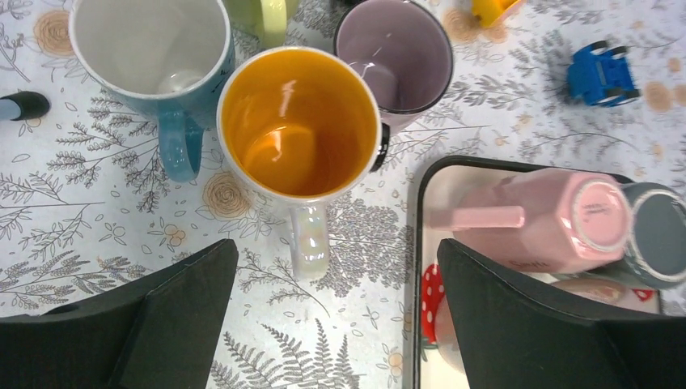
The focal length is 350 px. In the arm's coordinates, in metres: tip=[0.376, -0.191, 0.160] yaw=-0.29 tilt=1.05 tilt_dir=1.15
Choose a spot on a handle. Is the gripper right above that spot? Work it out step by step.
Handle: at (179, 130)
Spot straight below the gripper: (321, 245)
Error right in the image ~ -0.081 m
Error up in the image ~ 0.066 m
Image right, in the arm's axes = (cos(yaw), sin(yaw)) = (cos(-0.29), sin(-0.29)) = (0.958, -0.286)
Image up, in the arm's axes = (-sin(yaw), cos(yaw)) = (0.286, 0.958)
Move = error right * image right + error up * image up = -0.081 * (0.958, -0.286) + 0.066 * (0.286, 0.958) = (-0.059, 0.086) m
Target = tip + move = (0.376, -0.191) + (-0.059, 0.086) = (0.317, -0.105) m
Length of the move = sqrt((-0.059)**2 + 0.086**2) = 0.104 m
Lined up (within 0.02 m)? 0.104 >= 0.02, so no
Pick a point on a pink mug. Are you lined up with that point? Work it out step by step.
Pink mug: at (546, 220)
Spot straight below the gripper: (321, 245)
Error right in the image ~ 0.148 m
Error up in the image ~ 0.017 m
Image right, in the arm's axes = (cos(yaw), sin(yaw)) = (cos(-0.29), sin(-0.29)) = (0.958, -0.286)
Image up, in the arm's axes = (-sin(yaw), cos(yaw)) = (0.286, 0.958)
Move = error right * image right + error up * image up = 0.148 * (0.958, -0.286) + 0.017 * (0.286, 0.958) = (0.147, -0.026) m
Target = tip + move = (0.376, -0.191) + (0.147, -0.026) = (0.523, -0.217) m
Length of the move = sqrt(0.147**2 + (-0.026)**2) = 0.149 m
Lined up (within 0.02 m)? 0.149 >= 0.02, so no
